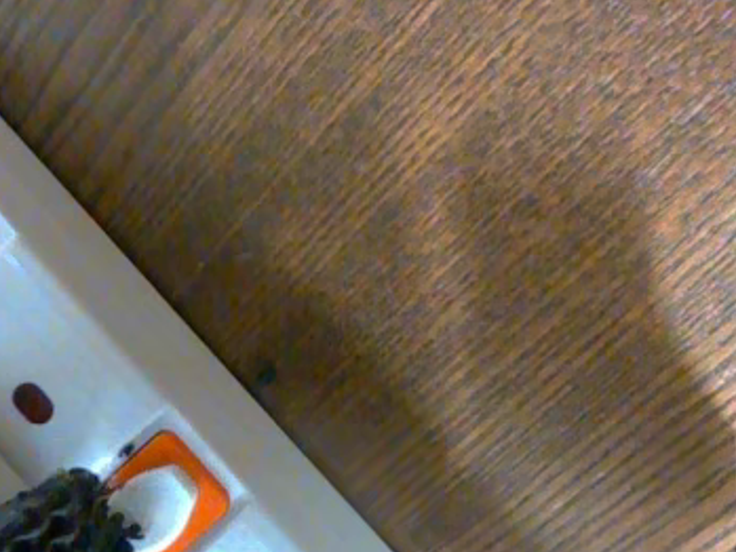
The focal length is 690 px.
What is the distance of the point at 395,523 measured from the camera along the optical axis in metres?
0.119

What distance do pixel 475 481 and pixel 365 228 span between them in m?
0.046

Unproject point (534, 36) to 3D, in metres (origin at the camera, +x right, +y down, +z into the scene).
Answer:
(0.025, -0.035, 0.098)

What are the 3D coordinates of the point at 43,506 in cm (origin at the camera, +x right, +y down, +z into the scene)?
(-3.8, 2.7, 8.6)

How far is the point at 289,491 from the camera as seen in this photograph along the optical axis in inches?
4.29

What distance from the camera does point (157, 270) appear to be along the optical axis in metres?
0.125

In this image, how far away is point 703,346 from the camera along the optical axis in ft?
0.322

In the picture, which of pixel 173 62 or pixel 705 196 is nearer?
pixel 705 196

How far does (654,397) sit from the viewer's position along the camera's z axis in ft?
0.334

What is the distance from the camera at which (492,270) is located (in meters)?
0.107

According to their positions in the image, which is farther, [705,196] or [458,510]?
[458,510]

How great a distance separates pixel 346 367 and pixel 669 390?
0.171 feet

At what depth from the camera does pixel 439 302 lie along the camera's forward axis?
0.362 ft

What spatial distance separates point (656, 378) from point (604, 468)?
17mm

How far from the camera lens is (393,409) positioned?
116 mm

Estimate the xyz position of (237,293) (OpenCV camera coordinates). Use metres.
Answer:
(-0.022, 0.003, 0.121)

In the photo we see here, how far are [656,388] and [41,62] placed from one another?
0.384ft

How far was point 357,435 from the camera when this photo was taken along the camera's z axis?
0.119 metres

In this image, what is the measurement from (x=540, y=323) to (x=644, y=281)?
0.017 m

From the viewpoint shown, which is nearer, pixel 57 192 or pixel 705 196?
pixel 705 196

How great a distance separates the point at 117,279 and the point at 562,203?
0.073 meters
